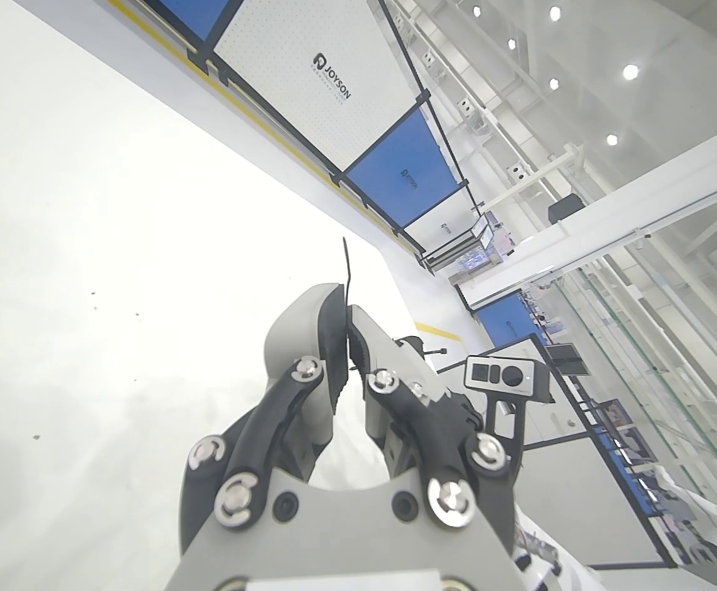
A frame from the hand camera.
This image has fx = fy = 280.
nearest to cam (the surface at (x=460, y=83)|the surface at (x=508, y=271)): the surface at (x=508, y=271)
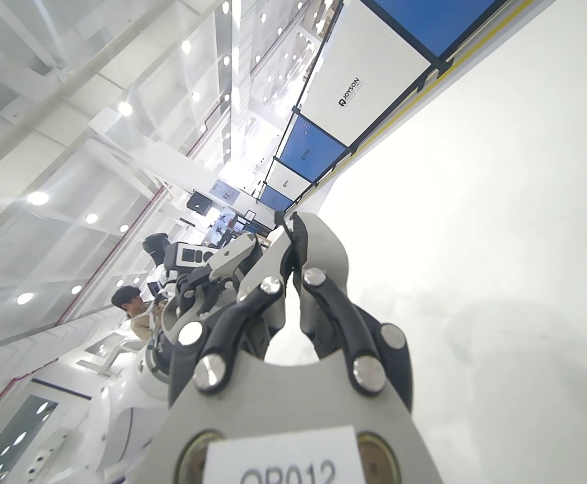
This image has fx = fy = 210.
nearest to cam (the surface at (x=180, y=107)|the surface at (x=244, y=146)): the surface at (x=180, y=107)
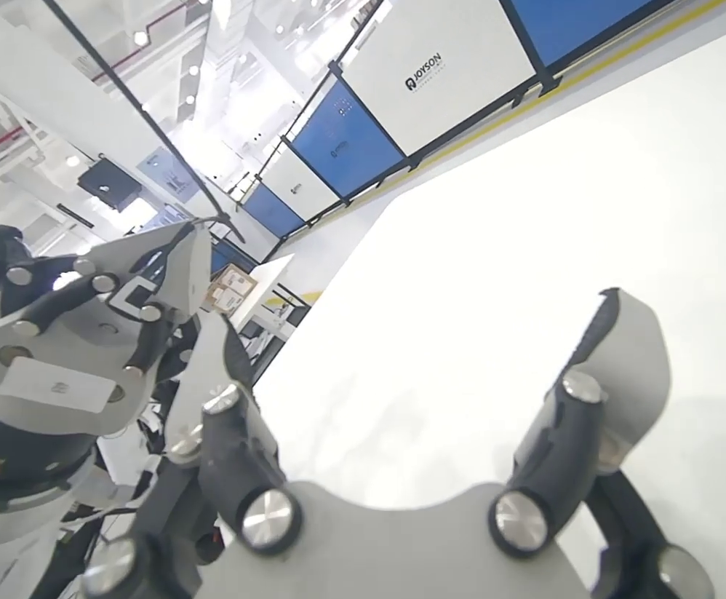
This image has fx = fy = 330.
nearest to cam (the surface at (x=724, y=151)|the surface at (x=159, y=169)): the surface at (x=724, y=151)
